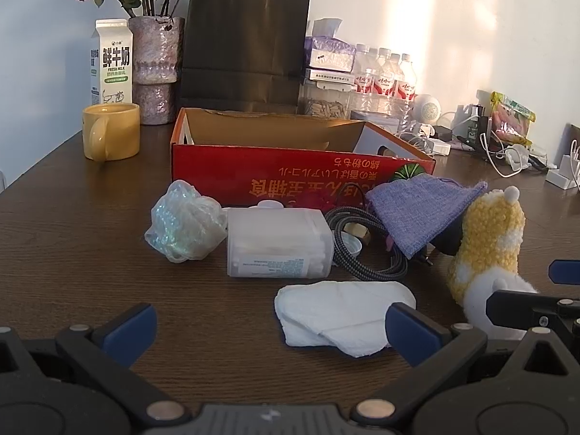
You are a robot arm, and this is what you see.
Q1. narrower than 10 centimetres, the crumpled bag at pixel 184,221? Write 1 for yes and 0 for no.
A1. 1

Q2. Which is farther away in this picture, the crumpled bag at pixel 184,221 or the red box at pixel 298,180? Answer in a sentence.
A2. As for the crumpled bag at pixel 184,221 and the red box at pixel 298,180, the farther away is the red box.

Q3. What's the straight distance from the white cloth at pixel 342,315 over to the plastic tub at pixel 279,243? Answer in a sentence.
A3. As the crow flies, the white cloth at pixel 342,315 to the plastic tub at pixel 279,243 is 7.4 centimetres.

Q4. Work out how far the crumpled bag at pixel 184,221 is from the red box at pixel 298,180. Answer in a sentence.
A4. The distance of the crumpled bag at pixel 184,221 from the red box at pixel 298,180 is about 16.9 centimetres.

